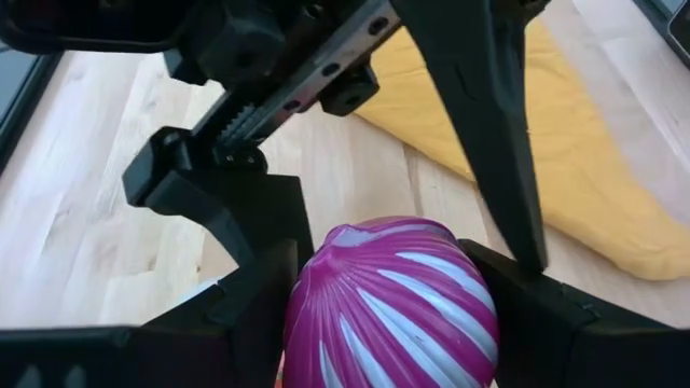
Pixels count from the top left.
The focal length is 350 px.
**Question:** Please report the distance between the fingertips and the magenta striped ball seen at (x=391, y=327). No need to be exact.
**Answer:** 4 cm

